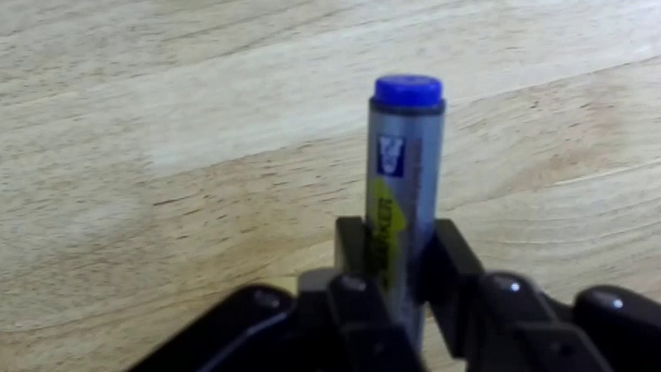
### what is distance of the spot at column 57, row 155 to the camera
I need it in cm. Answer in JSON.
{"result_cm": 28.6}

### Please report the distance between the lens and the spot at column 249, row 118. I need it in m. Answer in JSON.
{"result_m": 0.300}

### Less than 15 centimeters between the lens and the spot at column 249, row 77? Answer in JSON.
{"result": false}

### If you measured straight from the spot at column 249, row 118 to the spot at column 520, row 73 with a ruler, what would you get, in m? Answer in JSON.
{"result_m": 0.142}

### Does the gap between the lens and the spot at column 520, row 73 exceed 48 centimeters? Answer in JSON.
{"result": false}

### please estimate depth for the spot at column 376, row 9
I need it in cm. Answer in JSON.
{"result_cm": 30.9}

